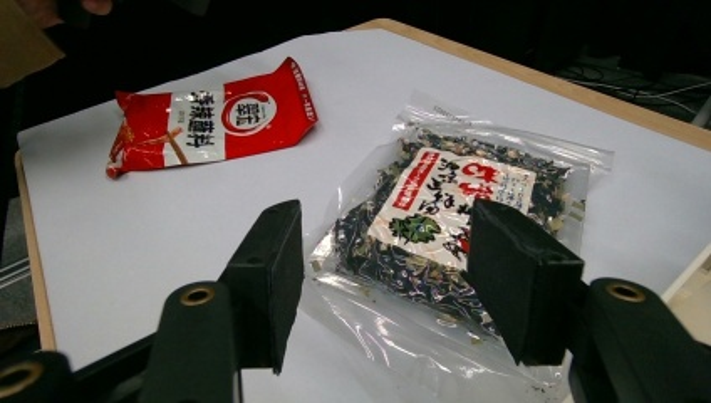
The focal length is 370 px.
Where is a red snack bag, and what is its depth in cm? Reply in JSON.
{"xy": [250, 118], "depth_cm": 41.2}
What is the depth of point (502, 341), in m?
0.206
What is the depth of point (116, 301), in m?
0.255
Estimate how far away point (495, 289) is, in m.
0.086
